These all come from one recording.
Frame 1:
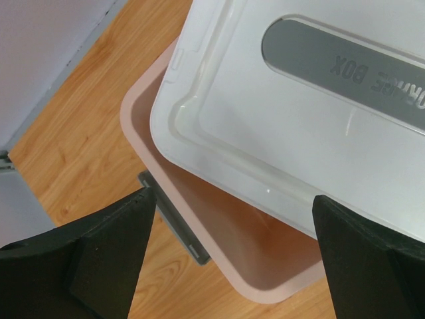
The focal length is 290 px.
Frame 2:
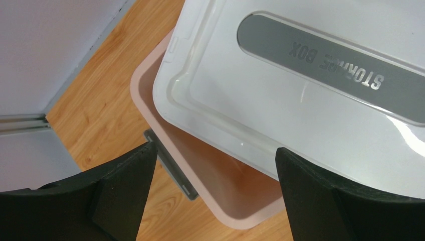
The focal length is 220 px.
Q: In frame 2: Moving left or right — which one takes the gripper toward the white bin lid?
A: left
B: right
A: B
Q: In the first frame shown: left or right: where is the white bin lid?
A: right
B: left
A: A
